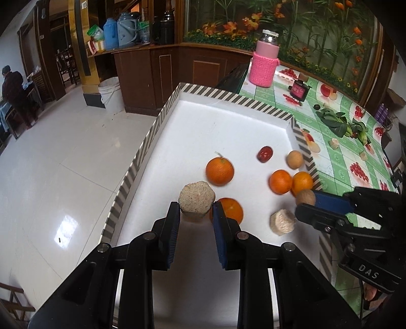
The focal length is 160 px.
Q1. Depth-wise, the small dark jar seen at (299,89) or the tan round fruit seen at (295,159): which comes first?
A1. The tan round fruit.

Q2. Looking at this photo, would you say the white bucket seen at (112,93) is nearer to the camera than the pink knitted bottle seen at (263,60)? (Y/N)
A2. N.

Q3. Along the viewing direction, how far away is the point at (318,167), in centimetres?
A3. Approx. 21.9 centimetres.

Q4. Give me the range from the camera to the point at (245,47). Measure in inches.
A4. Approx. 36.5 inches.

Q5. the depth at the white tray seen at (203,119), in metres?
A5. Approx. 0.246 metres.

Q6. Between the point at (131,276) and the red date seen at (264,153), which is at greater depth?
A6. The red date seen at (264,153).

